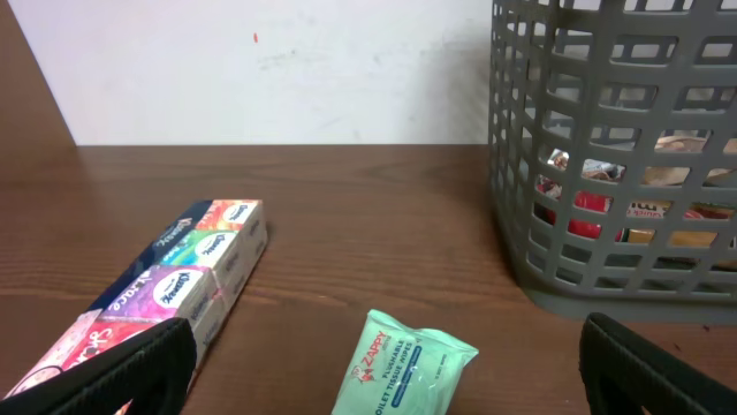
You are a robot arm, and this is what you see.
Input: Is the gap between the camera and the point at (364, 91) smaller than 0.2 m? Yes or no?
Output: no
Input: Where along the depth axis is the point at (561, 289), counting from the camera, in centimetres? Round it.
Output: About 28 cm from the camera.
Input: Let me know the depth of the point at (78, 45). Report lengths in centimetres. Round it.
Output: 57 cm.
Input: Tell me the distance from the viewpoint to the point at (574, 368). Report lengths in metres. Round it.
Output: Maybe 0.07 m.
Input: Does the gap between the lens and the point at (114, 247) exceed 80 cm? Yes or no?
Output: no
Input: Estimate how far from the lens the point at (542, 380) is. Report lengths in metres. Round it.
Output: 0.26 m from the camera.
